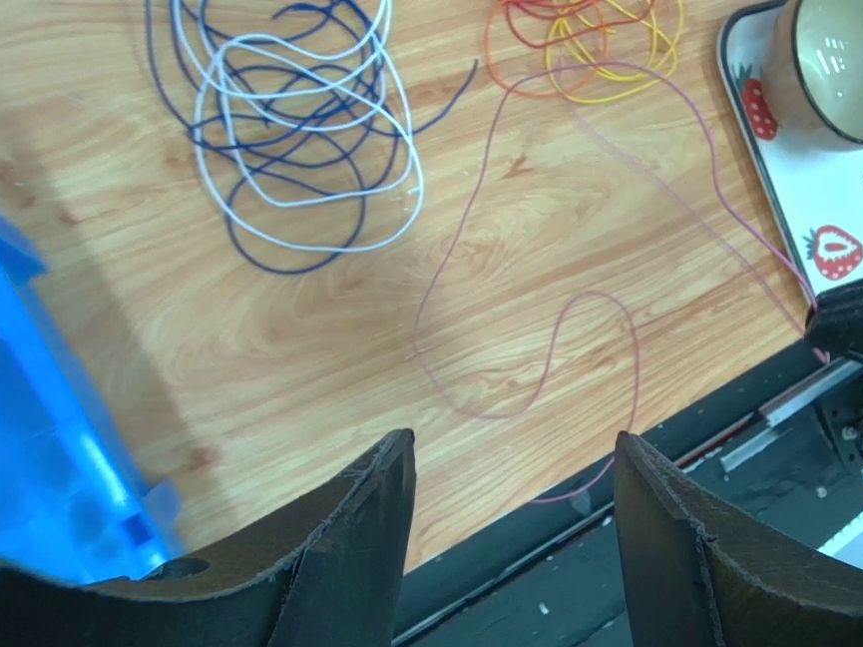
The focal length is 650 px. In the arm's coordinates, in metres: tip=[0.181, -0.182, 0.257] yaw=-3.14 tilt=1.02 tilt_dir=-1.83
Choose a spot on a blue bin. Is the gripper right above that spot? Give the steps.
Blue bin: pixel (4, 475)
Where the gripper would land: (350, 431)
Gap right in the picture ~ -0.167 m
Gap up in the picture ~ -0.024 m
Picture right, in the arm's axes = (cos(yaw), sin(yaw)) = (cos(-3.14), sin(-3.14)) = (-1.000, -0.002)
Picture up, in the arm's axes = (-sin(yaw), cos(yaw)) = (0.002, -1.000)
Move = gap right * picture right + gap up * picture up = -0.167 * (-1.000, -0.002) + (-0.024) * (0.002, -1.000) = (0.167, 0.024) m
Goal = tip + move = (0.181, -0.182) + (0.167, 0.024) = (0.348, -0.158) m
Distance to move = sqrt(0.167**2 + 0.024**2) = 0.169 m
Lined up (within 0.02 m)? 0.169 >= 0.02, so no
